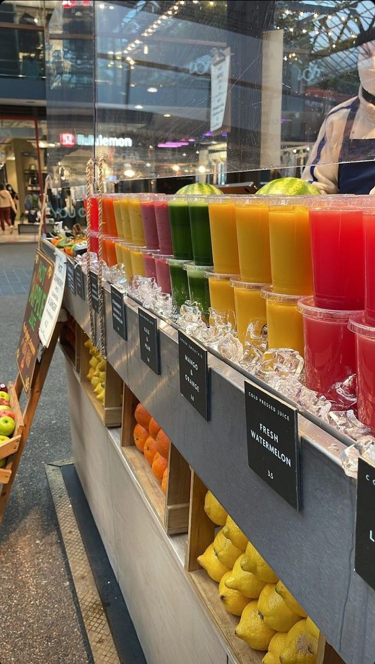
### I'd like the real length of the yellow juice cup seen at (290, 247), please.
0.14m

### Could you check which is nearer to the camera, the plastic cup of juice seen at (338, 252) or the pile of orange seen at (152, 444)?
the plastic cup of juice

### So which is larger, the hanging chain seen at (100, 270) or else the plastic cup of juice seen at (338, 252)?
the hanging chain

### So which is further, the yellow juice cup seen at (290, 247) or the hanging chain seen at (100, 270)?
the hanging chain

